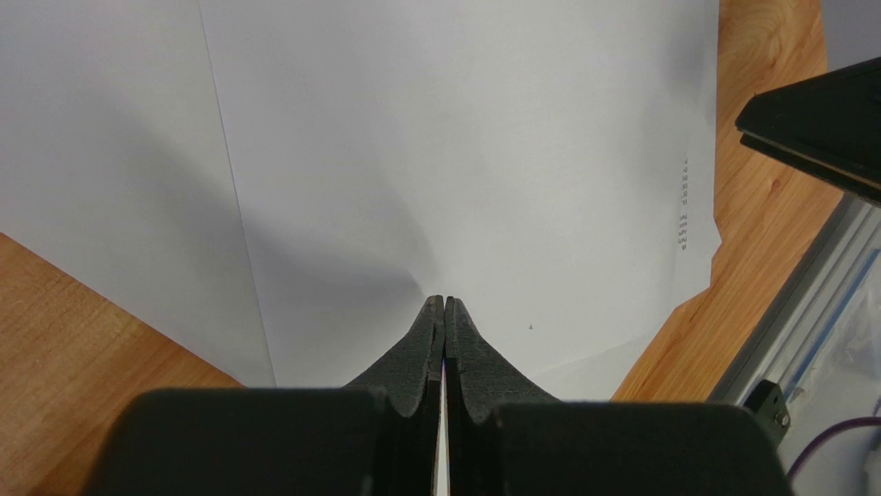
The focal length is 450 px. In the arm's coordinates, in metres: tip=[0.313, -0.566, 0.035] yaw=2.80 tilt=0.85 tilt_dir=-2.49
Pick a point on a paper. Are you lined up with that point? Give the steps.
Paper: pixel (457, 131)
Spot straight below the gripper: (421, 296)
Offset right in the picture ≈ 0.013 m
Offset up in the picture ≈ 0.059 m
Picture right, in the arm's axes = (cos(yaw), sin(yaw)) = (cos(2.80), sin(2.80)) = (-0.942, 0.335)
Picture up, in the arm's axes = (-sin(yaw), cos(yaw)) = (-0.335, -0.942)
Move = offset right * picture right + offset up * picture up = 0.013 * (-0.942, 0.335) + 0.059 * (-0.335, -0.942) = (-0.032, -0.051) m
New position = tip + move = (0.313, -0.566) + (-0.032, -0.051) = (0.281, -0.617) m
Length of the move = sqrt((-0.032)^2 + (-0.051)^2) = 0.060 m
Lined up (within 0.02 m)? 0.060 >= 0.02, so no
